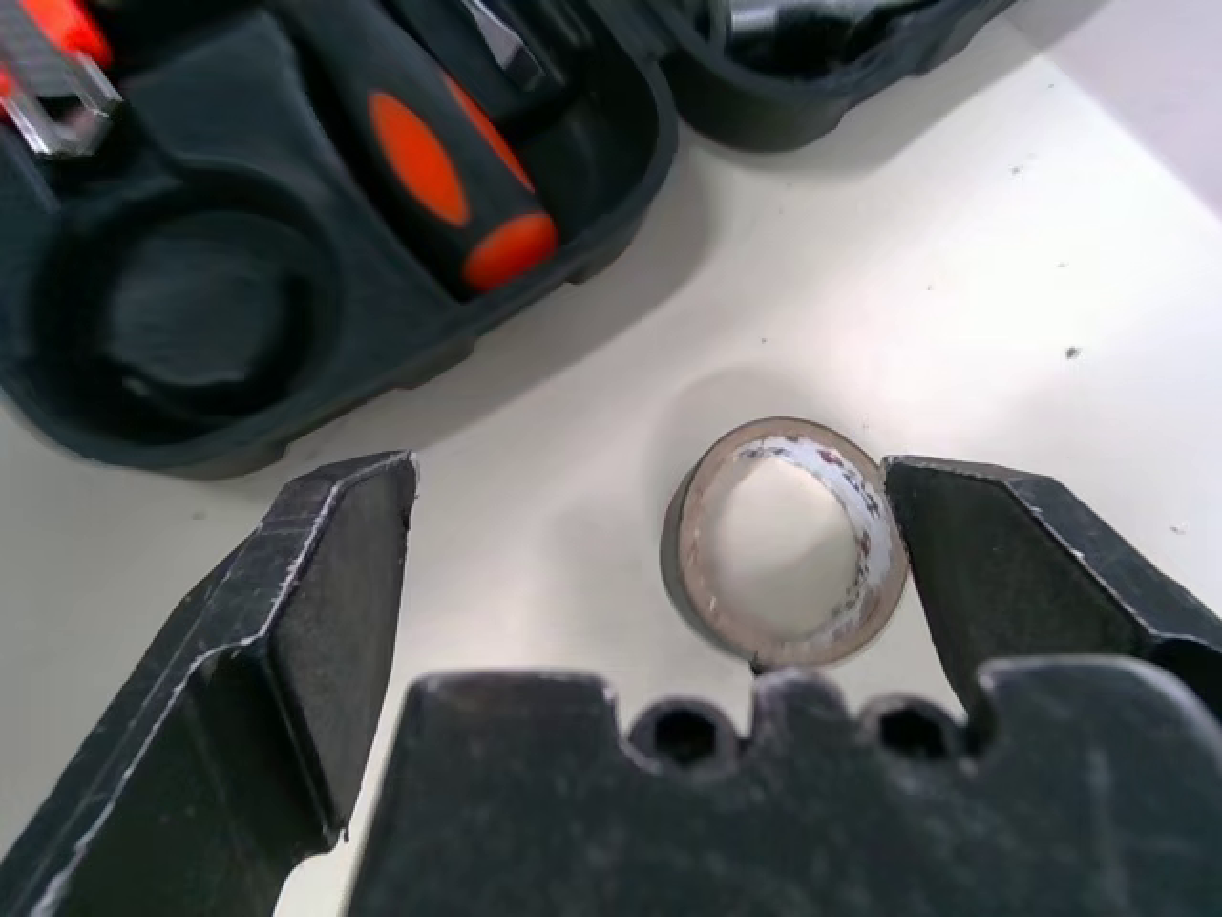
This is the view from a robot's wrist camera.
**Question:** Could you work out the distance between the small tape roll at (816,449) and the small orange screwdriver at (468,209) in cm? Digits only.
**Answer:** 8.8

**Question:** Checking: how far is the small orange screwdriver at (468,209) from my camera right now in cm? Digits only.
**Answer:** 15.2

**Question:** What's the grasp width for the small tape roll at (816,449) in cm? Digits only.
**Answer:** 5.1

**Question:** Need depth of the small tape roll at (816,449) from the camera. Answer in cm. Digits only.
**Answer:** 16.4

